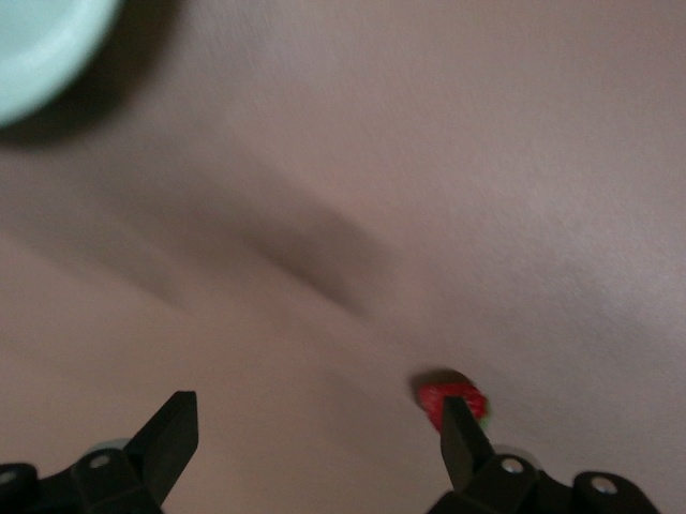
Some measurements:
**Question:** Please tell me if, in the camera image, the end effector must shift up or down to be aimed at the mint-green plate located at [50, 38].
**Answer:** Up

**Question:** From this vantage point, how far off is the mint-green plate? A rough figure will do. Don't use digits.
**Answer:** Seven inches

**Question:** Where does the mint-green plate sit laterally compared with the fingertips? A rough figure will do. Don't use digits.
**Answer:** Five inches left

